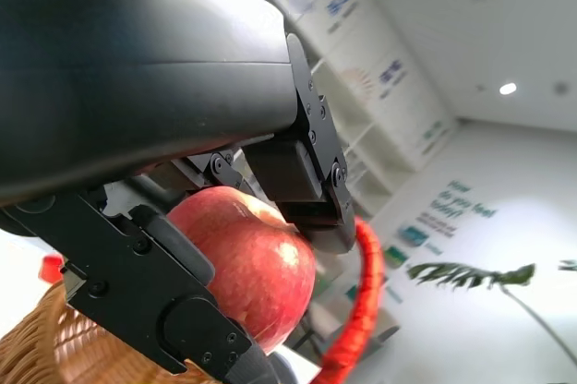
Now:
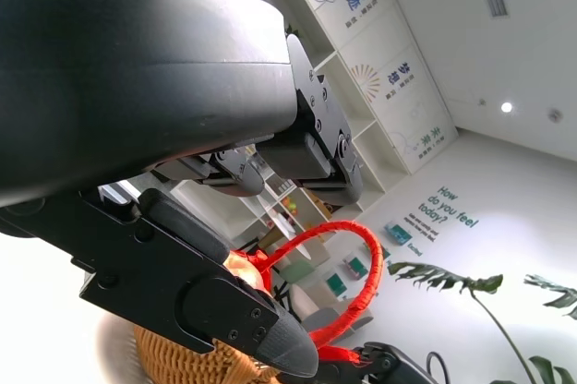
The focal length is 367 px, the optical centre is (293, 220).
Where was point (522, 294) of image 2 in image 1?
[556, 282]
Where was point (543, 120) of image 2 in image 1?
[549, 95]
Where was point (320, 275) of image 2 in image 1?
[338, 289]
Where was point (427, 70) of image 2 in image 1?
[419, 64]
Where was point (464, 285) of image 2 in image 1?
[494, 280]
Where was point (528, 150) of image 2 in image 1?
[537, 130]
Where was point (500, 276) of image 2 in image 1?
[532, 265]
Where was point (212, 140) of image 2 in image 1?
on the gripper
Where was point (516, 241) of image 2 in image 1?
[540, 226]
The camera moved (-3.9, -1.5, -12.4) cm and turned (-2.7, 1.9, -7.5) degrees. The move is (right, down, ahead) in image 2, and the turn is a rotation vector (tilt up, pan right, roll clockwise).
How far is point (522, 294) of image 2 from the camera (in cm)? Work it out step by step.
Same point in image 1: (556, 282)
Lens distortion: small
Corrected for the turn = (556, 282) rotated by (2.7, -1.9, 7.5) degrees = (527, 295)
Shift in x = 527 - 522 = 5 px, too small to triangulate
Depth by eye ~ 258.0 cm
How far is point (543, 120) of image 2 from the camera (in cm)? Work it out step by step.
Same point in image 1: (549, 95)
Lens distortion: small
Corrected for the turn = (549, 95) rotated by (2.7, -1.9, 7.5) degrees = (550, 112)
Shift in y = 112 - 120 = -8 px, too small to triangulate
Depth by eye ~ 290.6 cm
